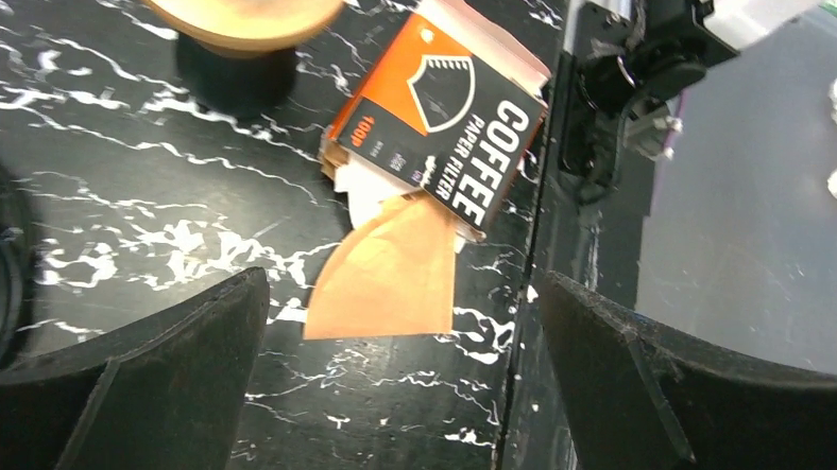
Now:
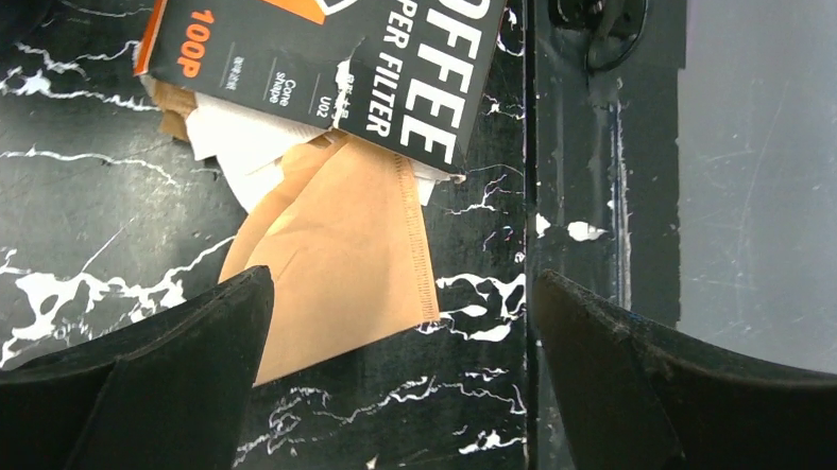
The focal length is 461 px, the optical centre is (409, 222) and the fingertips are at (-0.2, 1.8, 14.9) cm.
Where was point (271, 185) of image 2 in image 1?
[373, 215]
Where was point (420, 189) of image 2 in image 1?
[456, 241]
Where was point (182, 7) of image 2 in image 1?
[359, 113]
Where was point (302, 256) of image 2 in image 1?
[382, 255]
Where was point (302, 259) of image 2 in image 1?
[382, 257]
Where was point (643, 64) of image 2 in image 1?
[618, 206]
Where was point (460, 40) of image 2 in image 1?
[497, 161]
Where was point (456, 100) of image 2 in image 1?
[488, 191]
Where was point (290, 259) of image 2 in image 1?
[376, 255]
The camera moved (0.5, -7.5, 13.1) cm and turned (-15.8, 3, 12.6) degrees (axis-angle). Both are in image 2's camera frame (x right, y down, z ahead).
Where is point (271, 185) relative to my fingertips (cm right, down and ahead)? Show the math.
Match in image 1: (373, 215)
Lens distortion: small
Corrected for the turn = (373, 215) rotated by (15.8, -3, -12.6) degrees = (332, 96)
Disparity in y = 96 - 185 = -89 px
Pixels from centre = 96 - 222 = -126 px
Depth = (focal length · move down - pixels from centre · move ahead) / disparity = (461 · (-7.5) - (-126) · 13.1) / (-89) = (-3457.5 - (-1650.6)) / (-89) = -1806.9 / (-89) = 20.3 cm
Right of the camera = (x - centre x) · depth / focal length = (271 - 409) · 20.3 / 461 = -6.1 cm
Down from the camera = (y - centre y) · depth / focal length = (185 - 222) · 20.3 / 461 = -1.6 cm
From the fingertips = (right, down, depth) - fingertips = (-6.1, -1.6, 20.3) - (-0.2, 1.8, 14.9) = (-5.9, -3.4, 5.4) cm
Is that point where the fingertips would close? no
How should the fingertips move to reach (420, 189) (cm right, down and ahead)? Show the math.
Match in image 1: (456, 241)
Lens distortion: small
Corrected for the turn = (456, 241) rotated by (15.8, -3, -12.6) degrees = (422, 105)
Disparity in y = 105 - 189 = -84 px
Pixels from centre = 105 - 222 = -117 px
Depth = (focal length · move down - pixels from centre · move ahead) / disparity = (461 · (-7.5) - (-117) · 13.1) / (-84) = (-3457.5 - (-1532.7)) / (-84) = -1924.8 / (-84) = 22.9 cm
Right of the camera = (x - centre x) · depth / focal length = (420 - 409) · 22.9 / 461 = 0.5 cm
Down from the camera = (y - centre y) · depth / focal length = (189 - 222) · 22.9 / 461 = -1.6 cm
From the fingertips = (right, down, depth) - fingertips = (0.5, -1.6, 22.9) - (-0.2, 1.8, 14.9) = (0.7, -3.4, 8.0) cm
Is that point where the fingertips would close? no
